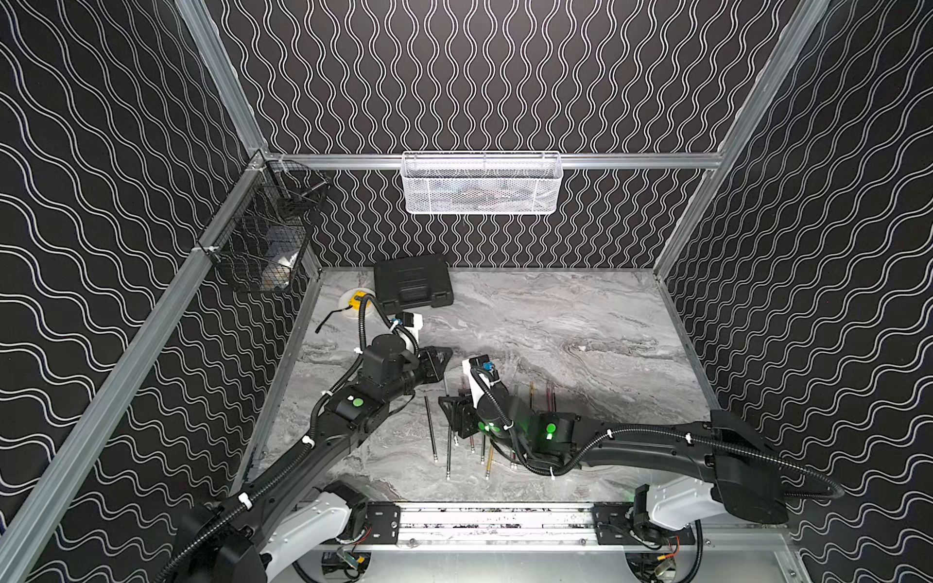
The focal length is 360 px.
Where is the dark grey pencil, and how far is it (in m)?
(430, 425), 0.891 m
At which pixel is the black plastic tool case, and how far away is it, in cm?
(421, 281), 114.1 cm
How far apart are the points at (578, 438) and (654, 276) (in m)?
0.90
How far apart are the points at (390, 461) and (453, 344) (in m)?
0.35
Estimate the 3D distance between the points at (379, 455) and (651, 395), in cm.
70.5
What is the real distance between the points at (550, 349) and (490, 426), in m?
0.54
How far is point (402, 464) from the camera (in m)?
0.84
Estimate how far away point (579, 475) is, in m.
0.83
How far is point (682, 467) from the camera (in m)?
0.45
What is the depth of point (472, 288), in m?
1.18
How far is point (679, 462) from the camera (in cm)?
45.2
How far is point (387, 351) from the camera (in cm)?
58.7
